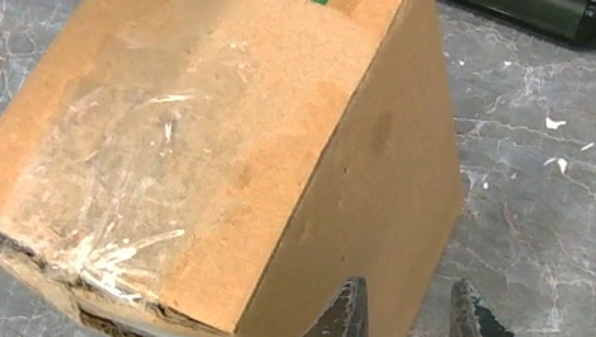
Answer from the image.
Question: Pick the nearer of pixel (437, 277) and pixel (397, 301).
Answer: pixel (397, 301)

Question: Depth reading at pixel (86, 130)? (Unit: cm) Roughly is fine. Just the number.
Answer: 19

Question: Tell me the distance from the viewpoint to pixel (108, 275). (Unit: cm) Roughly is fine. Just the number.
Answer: 17

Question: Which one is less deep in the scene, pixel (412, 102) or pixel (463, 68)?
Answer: pixel (412, 102)

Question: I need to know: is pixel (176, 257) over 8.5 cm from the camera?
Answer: Yes.

